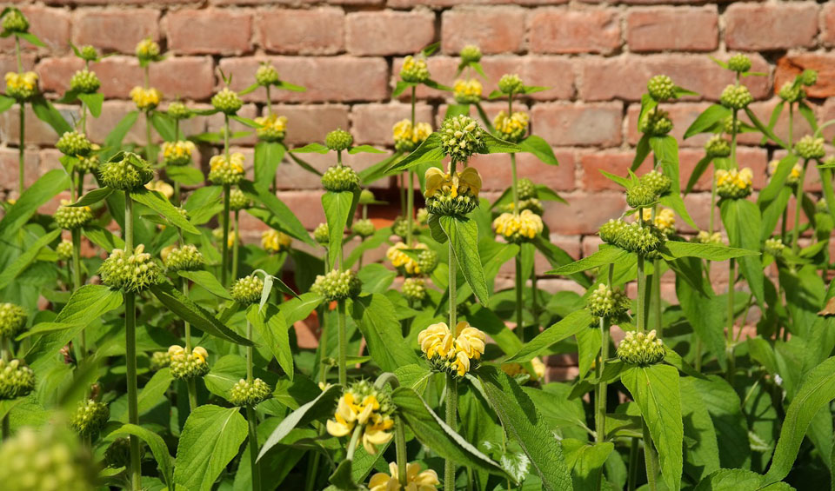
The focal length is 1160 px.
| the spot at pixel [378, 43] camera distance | 1.63 m |
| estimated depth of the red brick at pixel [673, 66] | 1.60 m |
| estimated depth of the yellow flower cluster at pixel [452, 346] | 0.82 m |
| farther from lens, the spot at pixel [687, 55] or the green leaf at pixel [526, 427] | the spot at pixel [687, 55] |
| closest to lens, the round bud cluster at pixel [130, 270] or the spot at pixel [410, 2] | the round bud cluster at pixel [130, 270] |
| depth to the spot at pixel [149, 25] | 1.65 m |
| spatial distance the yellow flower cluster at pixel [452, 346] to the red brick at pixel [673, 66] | 0.91 m |
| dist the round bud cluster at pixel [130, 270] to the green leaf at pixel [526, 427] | 0.30 m |
